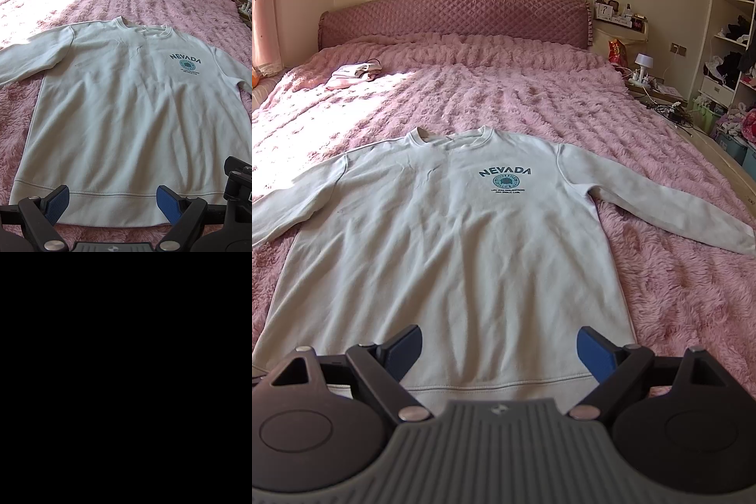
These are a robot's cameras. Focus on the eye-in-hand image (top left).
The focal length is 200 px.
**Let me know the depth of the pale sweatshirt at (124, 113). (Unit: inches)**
14 inches

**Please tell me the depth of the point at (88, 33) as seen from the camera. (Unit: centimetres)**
52 centimetres

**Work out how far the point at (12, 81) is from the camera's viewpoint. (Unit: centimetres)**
37 centimetres

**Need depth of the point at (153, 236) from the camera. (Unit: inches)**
10 inches

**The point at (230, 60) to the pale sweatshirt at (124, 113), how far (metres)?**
0.45 metres

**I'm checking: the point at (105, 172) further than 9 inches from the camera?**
yes

